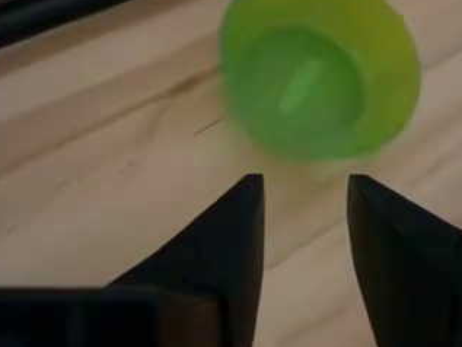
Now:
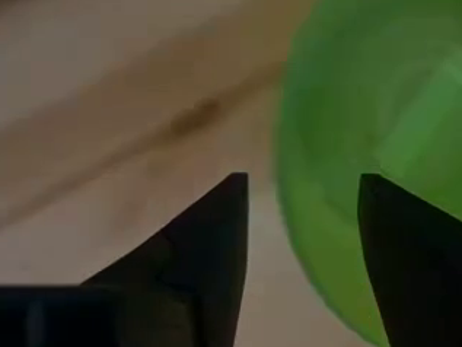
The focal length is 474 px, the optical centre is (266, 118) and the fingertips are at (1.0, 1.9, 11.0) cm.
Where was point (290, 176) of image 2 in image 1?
[236, 112]
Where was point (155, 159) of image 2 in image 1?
[162, 104]
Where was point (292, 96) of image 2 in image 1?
[229, 78]
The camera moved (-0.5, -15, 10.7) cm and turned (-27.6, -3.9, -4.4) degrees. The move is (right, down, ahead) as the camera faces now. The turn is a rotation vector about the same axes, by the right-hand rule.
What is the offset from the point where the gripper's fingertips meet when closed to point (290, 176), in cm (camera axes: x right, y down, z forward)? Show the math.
In image 1: (236, 112)
Lens distortion: small
Without the rotation = (236, 112) rotated by (27.6, 3.9, 4.4) degrees = (277, -138)
Disparity in y = -138 - 176 = -314 px
Pixels from centre = -138 - 118 = -256 px
Depth = (focal length × move down - pixels from centre × move ahead) / disparity = (474 × (-15) - (-256) × 10.7) / (-314) = (-7110 - (-2739.2)) / (-314) = -4370.8 / (-314) = 13.9 cm
Right of the camera = (x - centre x) × depth / focal length = (290 - 266) × 13.9 / 474 = 0.7 cm
Down from the camera = (y - centre y) × depth / focal length = (176 - 118) × 13.9 / 474 = 1.7 cm
From the fingertips = (right, down, depth) - fingertips = (0.7, 1.7, 13.9) - (1.0, 1.9, 11.0) = (-0.3, -0.2, 2.9) cm
If I closed now, would that point be between the fingertips? no
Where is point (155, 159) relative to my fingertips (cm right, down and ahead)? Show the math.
In image 1: (162, 104)
Lens distortion: small
Without the rotation = (162, 104) rotated by (27.6, 3.9, 4.4) degrees = (194, -154)
Disparity in y = -154 - 159 = -313 px
Pixels from centre = -154 - 118 = -272 px
Depth = (focal length × move down - pixels from centre × move ahead) / disparity = (474 × (-15) - (-272) × 10.7) / (-313) = (-7110 - (-2910.4)) / (-313) = -4199.6 / (-313) = 13.4 cm
Right of the camera = (x - centre x) × depth / focal length = (155 - 266) × 13.4 / 474 = -3.1 cm
Down from the camera = (y - centre y) × depth / focal length = (159 - 118) × 13.4 / 474 = 1.2 cm
From the fingertips = (right, down, depth) - fingertips = (-3.1, 1.2, 13.4) - (1.0, 1.9, 11.0) = (-4.1, -0.7, 2.4) cm
If I closed now, would that point be between the fingertips? no
